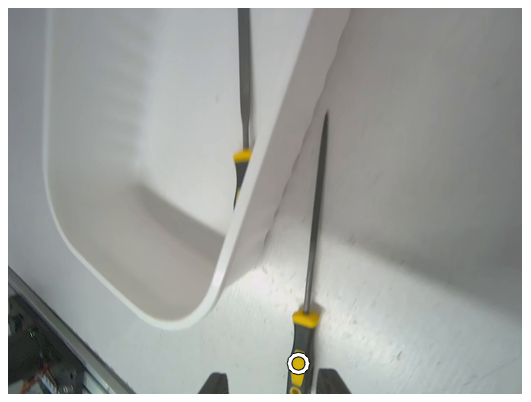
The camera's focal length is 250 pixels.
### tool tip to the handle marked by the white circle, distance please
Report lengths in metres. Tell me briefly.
Estimated at 0.089 metres.

